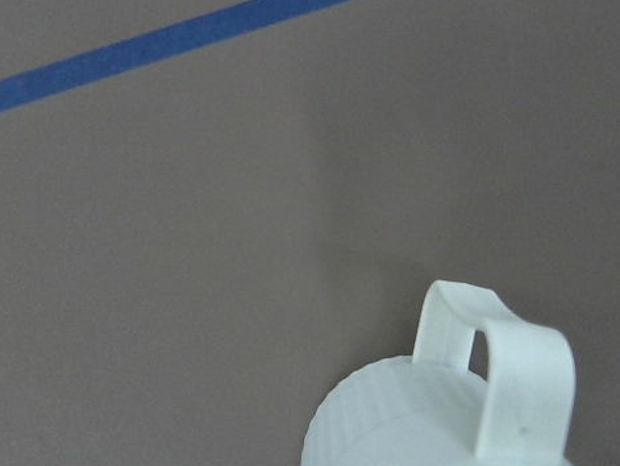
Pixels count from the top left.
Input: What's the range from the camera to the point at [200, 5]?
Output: 20.2 centimeters.
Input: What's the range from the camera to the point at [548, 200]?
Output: 20.9 centimeters.
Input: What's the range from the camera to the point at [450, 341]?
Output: 20.1 centimeters.
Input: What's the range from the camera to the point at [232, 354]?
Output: 21.3 centimeters.
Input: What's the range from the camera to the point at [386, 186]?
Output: 20.8 centimeters.
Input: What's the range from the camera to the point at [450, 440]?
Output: 14.1 centimeters.
